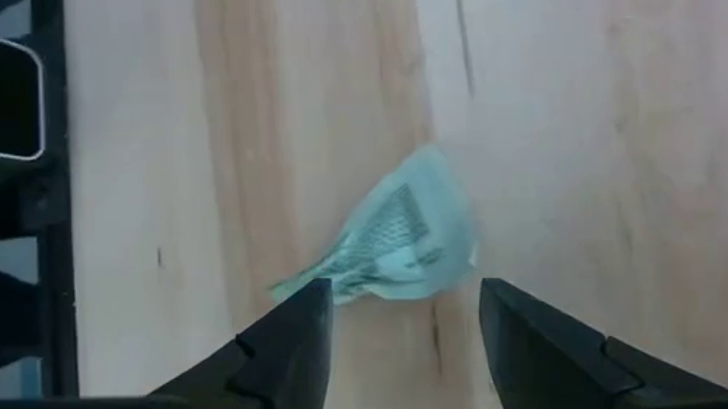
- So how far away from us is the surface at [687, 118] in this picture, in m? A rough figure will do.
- approx. 0.10 m
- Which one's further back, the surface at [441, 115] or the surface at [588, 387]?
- the surface at [441, 115]
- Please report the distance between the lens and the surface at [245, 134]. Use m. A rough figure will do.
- approx. 0.15 m
